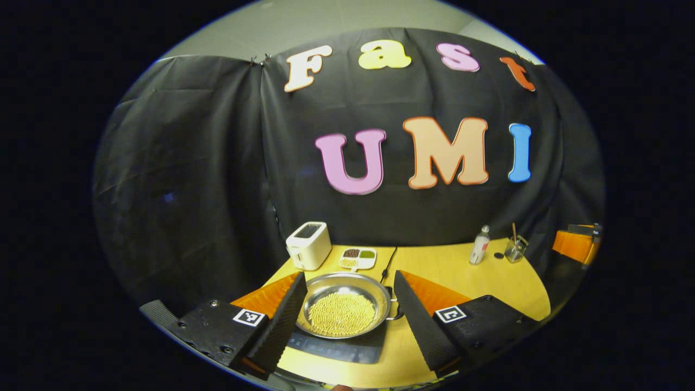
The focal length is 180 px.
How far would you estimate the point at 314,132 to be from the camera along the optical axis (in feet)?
2.242

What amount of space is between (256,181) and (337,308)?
28.90 inches

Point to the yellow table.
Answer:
[488,282]

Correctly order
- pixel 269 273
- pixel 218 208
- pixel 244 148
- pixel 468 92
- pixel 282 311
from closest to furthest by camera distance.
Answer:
pixel 282 311, pixel 468 92, pixel 218 208, pixel 244 148, pixel 269 273

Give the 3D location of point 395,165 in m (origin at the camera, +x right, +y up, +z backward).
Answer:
(0.179, 0.145, -0.629)

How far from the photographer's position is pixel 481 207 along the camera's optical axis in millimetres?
571

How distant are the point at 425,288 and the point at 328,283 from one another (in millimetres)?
426

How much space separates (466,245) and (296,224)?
86.7cm

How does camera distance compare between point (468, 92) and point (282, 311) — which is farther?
point (468, 92)

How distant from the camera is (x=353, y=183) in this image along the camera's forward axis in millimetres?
711

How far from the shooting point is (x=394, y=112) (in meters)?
0.556

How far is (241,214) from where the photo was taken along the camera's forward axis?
70.4 cm

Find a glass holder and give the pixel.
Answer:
(515,248)

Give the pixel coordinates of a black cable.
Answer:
(388, 259)

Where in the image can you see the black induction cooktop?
[347, 350]

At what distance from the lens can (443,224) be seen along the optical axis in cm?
64.9

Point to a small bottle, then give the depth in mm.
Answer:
(479, 245), 478 mm

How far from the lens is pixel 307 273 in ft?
2.098

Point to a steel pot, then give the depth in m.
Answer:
(341, 312), 0.381 m

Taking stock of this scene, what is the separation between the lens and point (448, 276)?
19.83 inches

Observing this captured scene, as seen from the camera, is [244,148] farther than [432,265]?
Yes

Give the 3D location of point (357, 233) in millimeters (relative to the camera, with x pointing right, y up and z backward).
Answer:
(43, -180, -792)

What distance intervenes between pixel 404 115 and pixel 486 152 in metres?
0.362
